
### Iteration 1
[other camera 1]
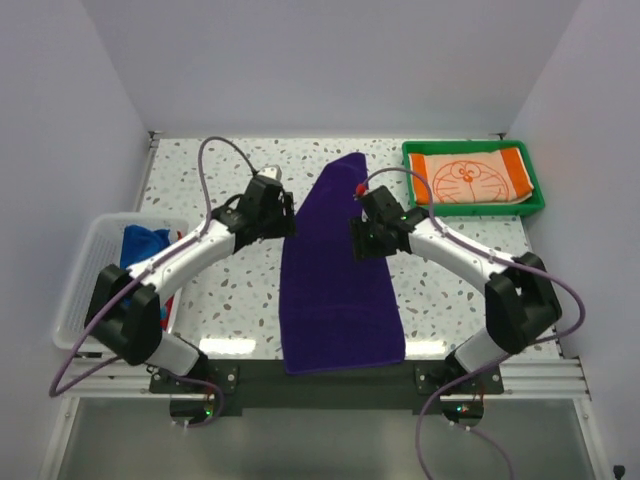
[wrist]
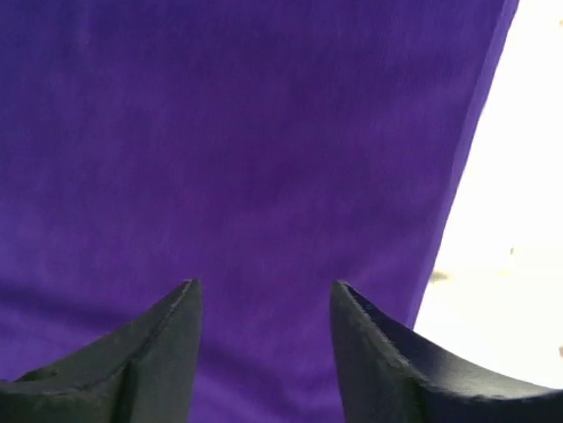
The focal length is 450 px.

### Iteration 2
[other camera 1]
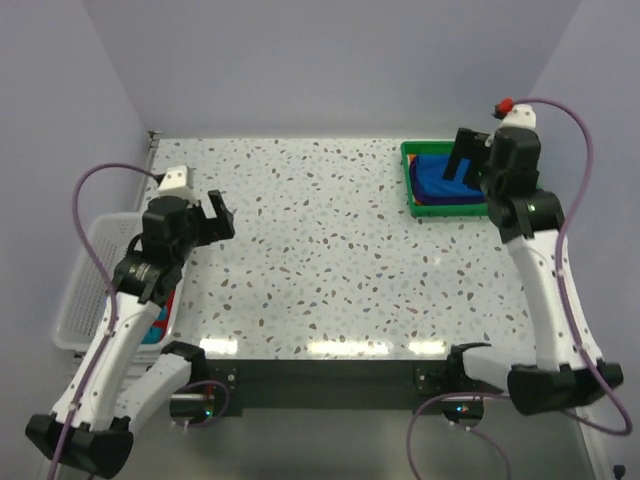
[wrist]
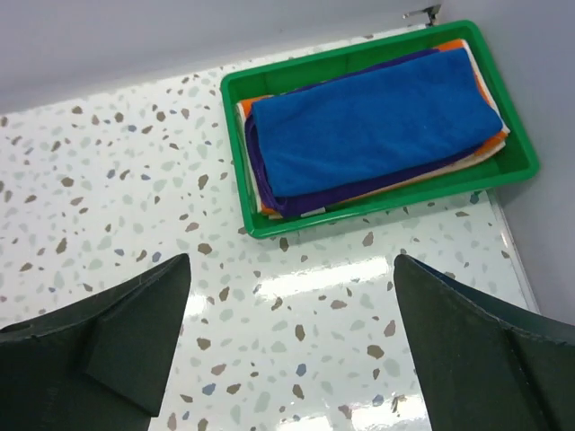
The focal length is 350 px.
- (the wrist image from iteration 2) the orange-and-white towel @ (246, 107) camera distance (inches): 19.7
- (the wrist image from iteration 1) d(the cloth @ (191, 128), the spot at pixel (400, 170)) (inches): 4.0
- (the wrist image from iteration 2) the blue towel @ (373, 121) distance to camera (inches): 18.6
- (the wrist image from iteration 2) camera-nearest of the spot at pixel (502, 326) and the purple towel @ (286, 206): spot at pixel (502, 326)
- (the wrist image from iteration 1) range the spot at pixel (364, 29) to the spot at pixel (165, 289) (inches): 6.5
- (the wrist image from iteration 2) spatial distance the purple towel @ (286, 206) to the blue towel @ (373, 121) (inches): 6.5
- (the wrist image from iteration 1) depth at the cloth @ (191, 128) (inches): 8.6
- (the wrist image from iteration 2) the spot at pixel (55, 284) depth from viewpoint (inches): 19.8
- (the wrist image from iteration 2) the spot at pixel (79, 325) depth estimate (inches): 2.9
